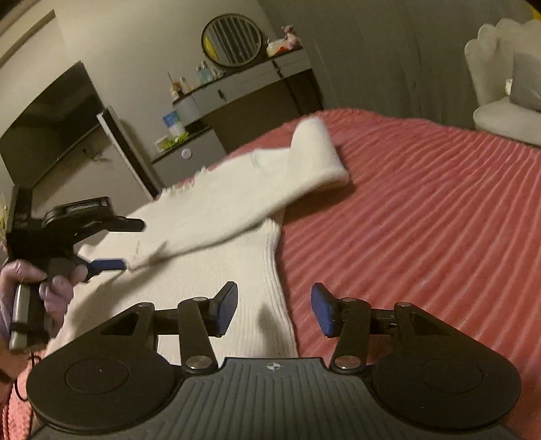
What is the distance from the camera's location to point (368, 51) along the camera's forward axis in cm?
94.7

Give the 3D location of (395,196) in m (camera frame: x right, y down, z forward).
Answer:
(0.109, -0.030, 0.211)

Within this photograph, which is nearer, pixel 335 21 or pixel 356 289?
pixel 356 289

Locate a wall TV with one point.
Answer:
(50, 125)

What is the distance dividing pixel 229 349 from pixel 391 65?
1.250 metres

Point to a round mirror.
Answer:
(232, 40)

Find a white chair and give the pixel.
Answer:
[489, 70]

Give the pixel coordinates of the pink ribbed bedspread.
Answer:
(422, 216)

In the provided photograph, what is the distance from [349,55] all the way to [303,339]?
4.585ft

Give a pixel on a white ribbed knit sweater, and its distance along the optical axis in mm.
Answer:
[216, 216], 315 mm

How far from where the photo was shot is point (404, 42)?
2.446 feet

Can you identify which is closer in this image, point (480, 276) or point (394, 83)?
point (480, 276)

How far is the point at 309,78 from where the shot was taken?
4.983ft

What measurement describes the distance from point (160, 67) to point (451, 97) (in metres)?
1.712

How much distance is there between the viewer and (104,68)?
1182 mm

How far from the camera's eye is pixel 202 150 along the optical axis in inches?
52.68

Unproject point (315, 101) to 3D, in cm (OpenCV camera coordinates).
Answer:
(28.8, -91.9, 164.2)

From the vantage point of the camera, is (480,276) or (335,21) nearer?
(480,276)

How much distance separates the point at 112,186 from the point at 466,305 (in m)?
2.037

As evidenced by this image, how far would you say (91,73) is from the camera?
3.781 ft

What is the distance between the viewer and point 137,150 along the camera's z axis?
1.502 m

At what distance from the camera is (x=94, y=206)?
0.209 meters
